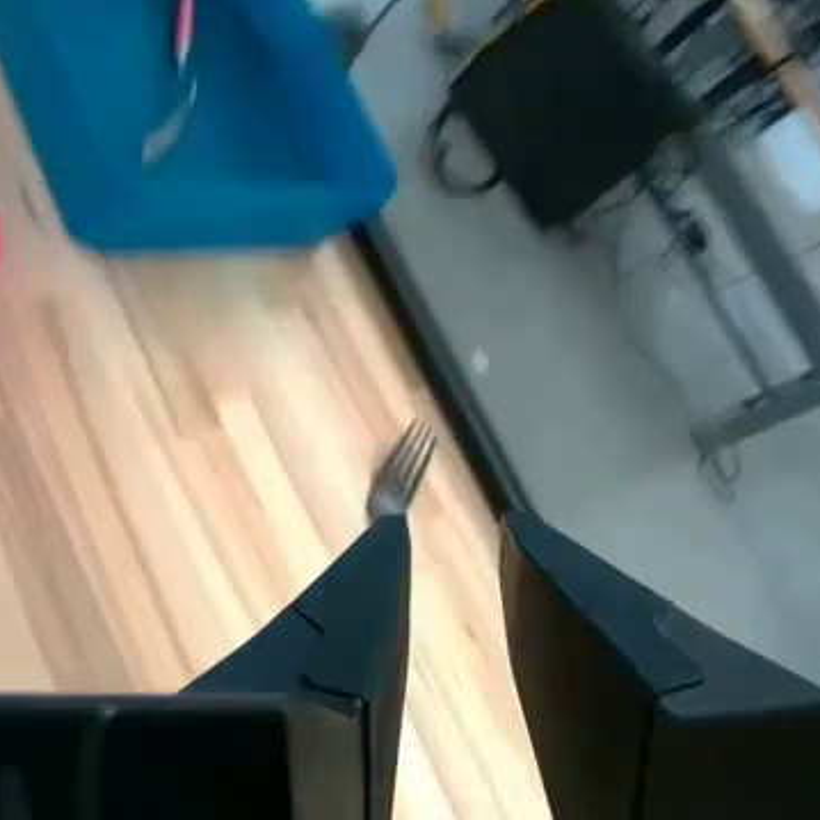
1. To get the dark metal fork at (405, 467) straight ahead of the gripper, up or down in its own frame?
down
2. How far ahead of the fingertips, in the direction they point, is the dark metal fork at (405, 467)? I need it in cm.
29.8
